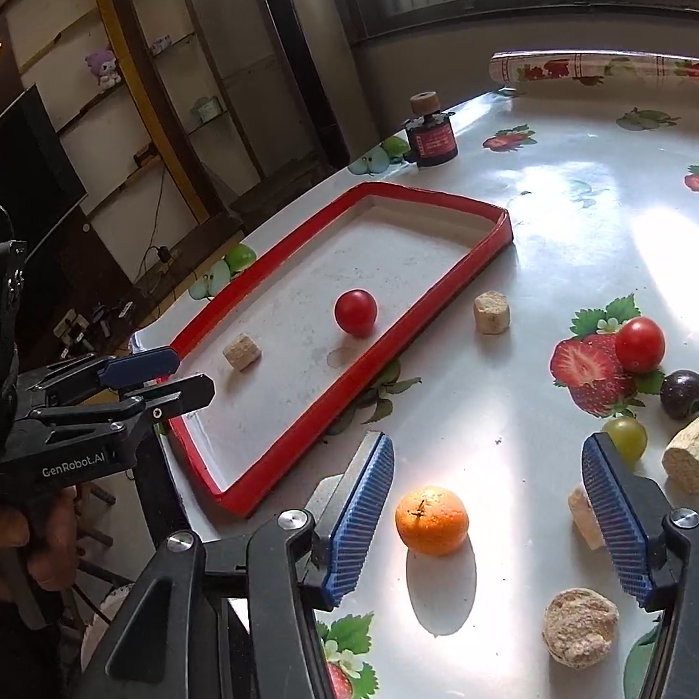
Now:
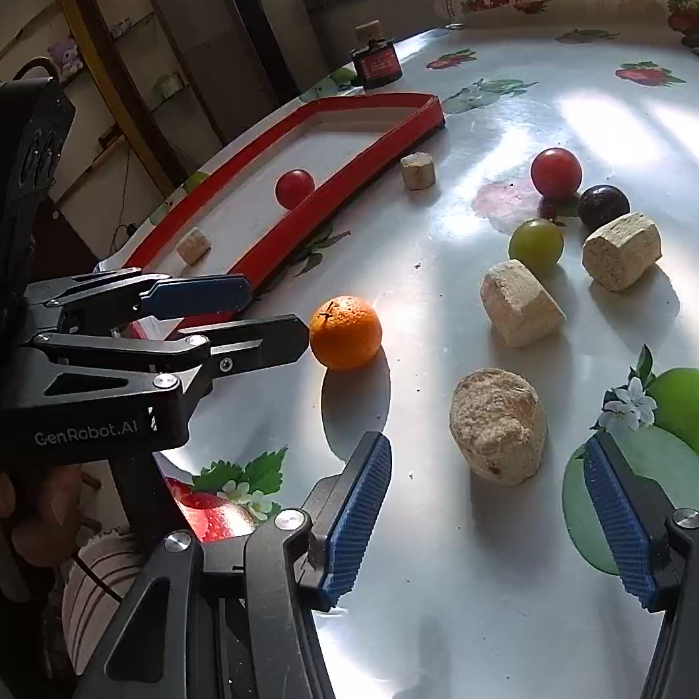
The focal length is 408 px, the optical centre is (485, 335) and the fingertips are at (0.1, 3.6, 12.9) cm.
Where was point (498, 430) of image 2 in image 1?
[586, 646]
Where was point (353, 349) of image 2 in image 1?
[443, 544]
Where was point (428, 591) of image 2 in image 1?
out of view
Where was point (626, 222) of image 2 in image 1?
out of view
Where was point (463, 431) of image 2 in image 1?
[556, 644]
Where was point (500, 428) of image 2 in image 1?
[588, 644]
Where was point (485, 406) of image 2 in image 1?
[576, 624]
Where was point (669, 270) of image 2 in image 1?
out of view
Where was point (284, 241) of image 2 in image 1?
[352, 385]
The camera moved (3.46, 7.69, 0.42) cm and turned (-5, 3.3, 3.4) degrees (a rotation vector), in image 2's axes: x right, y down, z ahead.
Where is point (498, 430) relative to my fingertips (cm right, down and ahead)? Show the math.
In image 1: (586, 646)
Lens distortion: too large to triangulate
Depth ≈ 12.8 cm
Right of the camera = (x - centre x) * depth / focal length = (498 - 485) * 12.8 / 408 = 0.4 cm
Down from the camera = (y - centre y) * depth / focal length = (430 - 335) * 12.8 / 408 = 3.0 cm
From the fingertips = (right, down, depth) - fingertips = (0.4, 3.0, 12.8) - (0.1, 3.6, 12.9) = (0.3, -0.6, -0.1) cm
If I closed now, would that point be between the fingertips? yes
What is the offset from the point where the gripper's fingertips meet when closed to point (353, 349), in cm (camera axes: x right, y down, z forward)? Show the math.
In image 1: (443, 544)
Lens distortion: too large to triangulate
Depth ≈ 17.3 cm
Right of the camera ≈ -5.8 cm
Down from the camera ≈ 0.6 cm
From the fingertips = (right, down, depth) - fingertips = (-5.8, 0.6, 17.3) - (0.1, 3.6, 12.9) = (-5.9, -3.0, 4.4) cm
If I closed now, would that point be between the fingertips? no
